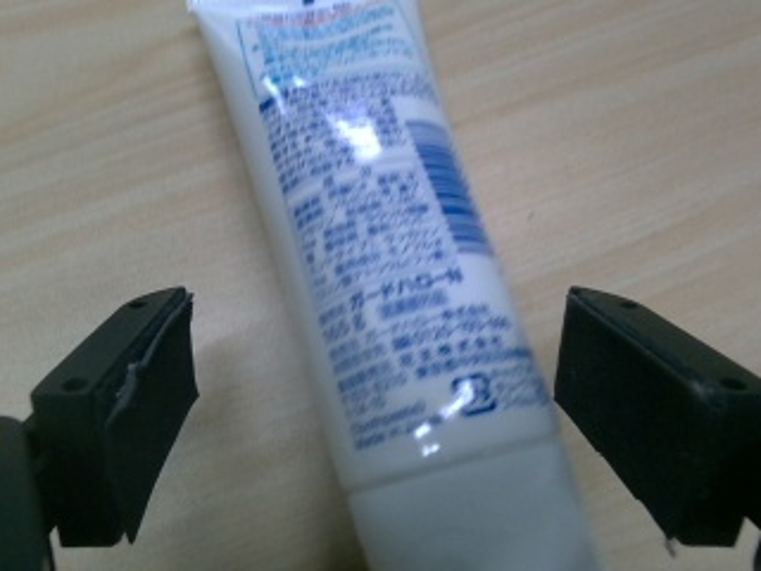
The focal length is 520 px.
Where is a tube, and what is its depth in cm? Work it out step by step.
Location: (381, 274)
Endpoints: (297, 316), (494, 253)
Apparent size = √((494 - 297)² + (316 - 253)²) = 207 px
Actual size ≈ 3.8 cm
Distance from the camera = focal length × actual size / apparent size = 520 × 3.8 / 207 = 9.5 cm
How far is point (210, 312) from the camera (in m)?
0.122
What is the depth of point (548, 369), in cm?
11.8
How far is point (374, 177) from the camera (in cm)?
9.7
